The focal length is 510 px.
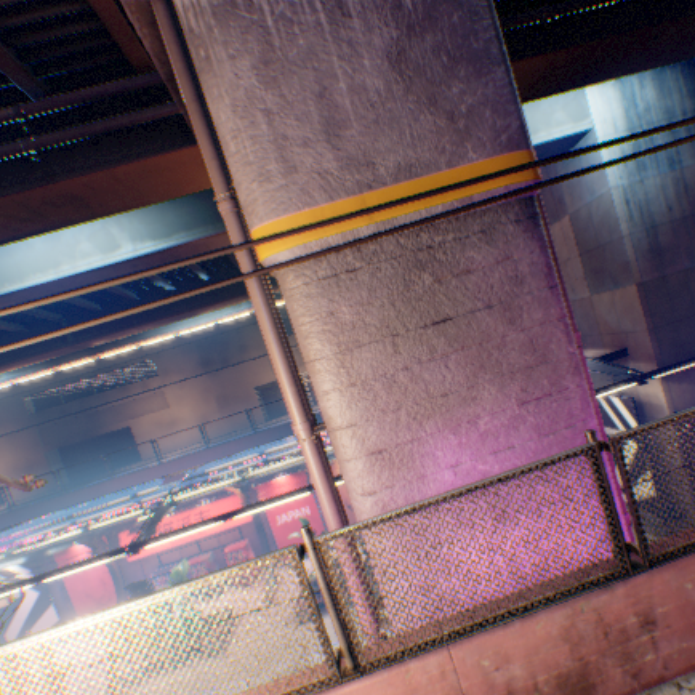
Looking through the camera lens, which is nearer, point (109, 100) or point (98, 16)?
point (98, 16)

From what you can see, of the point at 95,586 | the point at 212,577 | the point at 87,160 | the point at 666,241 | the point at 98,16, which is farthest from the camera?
the point at 95,586

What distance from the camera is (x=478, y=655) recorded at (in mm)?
3905

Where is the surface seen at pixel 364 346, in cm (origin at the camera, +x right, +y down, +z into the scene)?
(21, 2, 561)

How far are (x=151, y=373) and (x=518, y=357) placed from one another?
4742 centimetres

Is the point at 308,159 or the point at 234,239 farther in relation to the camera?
the point at 234,239

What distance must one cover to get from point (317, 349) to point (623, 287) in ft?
45.4

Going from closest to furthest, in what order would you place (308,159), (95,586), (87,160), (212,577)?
1. (212,577)
2. (308,159)
3. (87,160)
4. (95,586)

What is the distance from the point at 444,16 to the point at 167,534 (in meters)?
12.7

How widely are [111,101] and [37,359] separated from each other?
21110mm

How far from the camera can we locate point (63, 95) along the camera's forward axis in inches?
374

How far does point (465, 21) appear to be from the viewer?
5.63 meters

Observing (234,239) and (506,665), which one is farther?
(234,239)

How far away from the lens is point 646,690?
3.87 metres

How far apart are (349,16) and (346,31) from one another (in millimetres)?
149

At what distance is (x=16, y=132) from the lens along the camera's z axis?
32.3 ft

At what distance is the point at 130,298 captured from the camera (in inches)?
1020

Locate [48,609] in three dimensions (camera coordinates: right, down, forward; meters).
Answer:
(-14.84, 13.31, 26.72)

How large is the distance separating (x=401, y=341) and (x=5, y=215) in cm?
867

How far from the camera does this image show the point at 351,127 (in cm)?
560

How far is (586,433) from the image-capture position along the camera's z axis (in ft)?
13.4

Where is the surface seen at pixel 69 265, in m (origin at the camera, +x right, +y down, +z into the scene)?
(-7.43, -2.14, 15.24)

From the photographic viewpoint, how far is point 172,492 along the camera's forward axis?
16.7 metres
